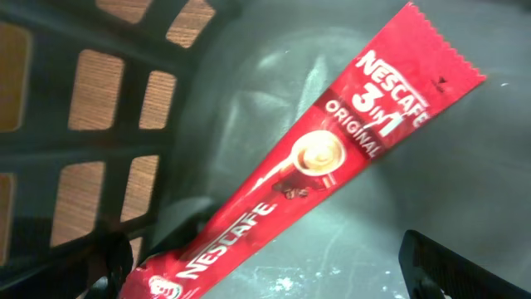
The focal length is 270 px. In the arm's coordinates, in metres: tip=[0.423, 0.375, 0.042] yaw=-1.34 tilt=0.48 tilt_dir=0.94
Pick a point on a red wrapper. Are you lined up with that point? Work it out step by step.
Red wrapper: at (408, 75)
Going straight down, the gripper lands at: (279, 224)
Offset right in the image ≈ 0.047 m
Offset up in the image ≈ 0.061 m
Image right, in the arm's axes = (cos(yaw), sin(yaw)) = (cos(-1.34), sin(-1.34)) = (0.229, -0.973)
Image up, in the arm's axes = (-sin(yaw), cos(yaw)) = (0.973, 0.229)
Move = offset right · image right + offset up · image up = 0.047 · (0.229, -0.973) + 0.061 · (0.973, 0.229) = (0.070, -0.032) m
Target = tip + move = (0.423, 0.375) + (0.070, -0.032) = (0.493, 0.343) m
Length of the move = √(0.070² + (-0.032)²) = 0.077 m
Lined up (within 0.02 m)? 0.077 ≥ 0.02, so no
